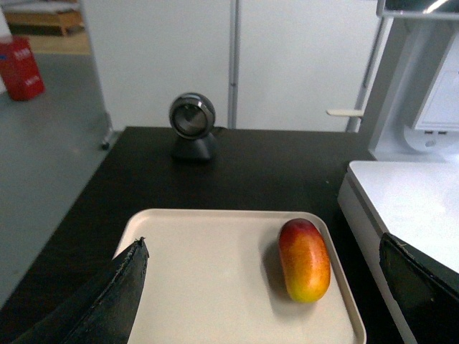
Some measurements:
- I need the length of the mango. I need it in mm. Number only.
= 107
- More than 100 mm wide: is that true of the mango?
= No.
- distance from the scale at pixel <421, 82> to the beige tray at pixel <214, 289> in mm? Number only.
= 422
